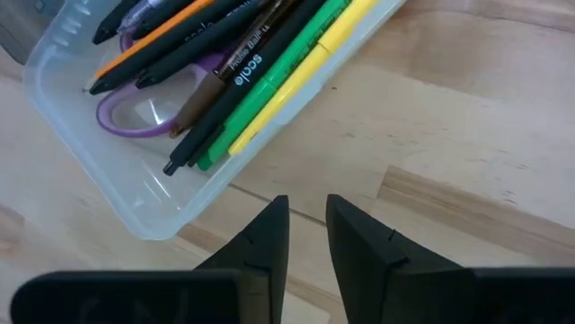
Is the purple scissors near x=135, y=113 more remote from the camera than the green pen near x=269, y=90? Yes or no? yes
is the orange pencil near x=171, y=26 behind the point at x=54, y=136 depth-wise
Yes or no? no
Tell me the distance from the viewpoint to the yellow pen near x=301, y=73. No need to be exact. 15 centimeters
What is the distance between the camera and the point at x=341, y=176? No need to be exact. 16 centimeters
